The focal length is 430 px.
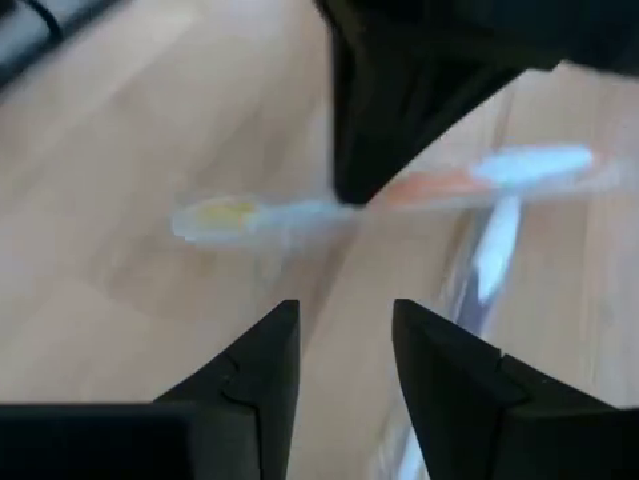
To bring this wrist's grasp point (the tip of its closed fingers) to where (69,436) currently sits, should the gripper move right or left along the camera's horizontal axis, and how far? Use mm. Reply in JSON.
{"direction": "left", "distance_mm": 27}

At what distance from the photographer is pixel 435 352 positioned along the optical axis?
7.9cm

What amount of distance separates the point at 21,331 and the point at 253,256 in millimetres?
86

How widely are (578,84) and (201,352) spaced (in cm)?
26.3

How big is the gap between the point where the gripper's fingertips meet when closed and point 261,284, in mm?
64

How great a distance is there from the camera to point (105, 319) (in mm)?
152

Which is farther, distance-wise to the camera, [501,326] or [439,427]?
[501,326]

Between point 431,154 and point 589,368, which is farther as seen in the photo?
point 431,154

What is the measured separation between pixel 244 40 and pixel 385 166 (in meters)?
0.15

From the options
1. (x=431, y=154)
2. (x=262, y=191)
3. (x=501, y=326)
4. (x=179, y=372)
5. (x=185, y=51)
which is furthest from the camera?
(x=185, y=51)

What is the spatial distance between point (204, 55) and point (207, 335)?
163mm

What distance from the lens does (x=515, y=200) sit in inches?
8.10

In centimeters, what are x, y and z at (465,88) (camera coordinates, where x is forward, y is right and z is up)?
(13.0, 4.3, 4.5)

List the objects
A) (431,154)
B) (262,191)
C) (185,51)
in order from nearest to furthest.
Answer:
(262,191) → (431,154) → (185,51)

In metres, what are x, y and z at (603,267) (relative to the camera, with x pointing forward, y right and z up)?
(0.191, 0.124, -0.012)

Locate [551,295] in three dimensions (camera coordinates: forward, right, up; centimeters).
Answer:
(18.0, 9.6, -2.3)

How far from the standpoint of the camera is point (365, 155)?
0.481ft

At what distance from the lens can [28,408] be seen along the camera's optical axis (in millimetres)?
34

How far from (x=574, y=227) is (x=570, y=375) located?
73mm

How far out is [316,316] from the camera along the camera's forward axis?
16.2cm

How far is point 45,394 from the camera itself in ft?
0.45

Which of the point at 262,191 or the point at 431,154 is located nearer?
the point at 262,191

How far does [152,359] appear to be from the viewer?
0.479 feet

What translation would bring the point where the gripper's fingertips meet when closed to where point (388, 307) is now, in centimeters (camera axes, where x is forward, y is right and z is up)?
(5.9, 2.0, -0.7)

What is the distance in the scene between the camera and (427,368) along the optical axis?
8.3 cm

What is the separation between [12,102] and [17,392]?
144mm

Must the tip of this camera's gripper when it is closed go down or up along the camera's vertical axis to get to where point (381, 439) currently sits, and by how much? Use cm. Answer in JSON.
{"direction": "down", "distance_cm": 4.6}
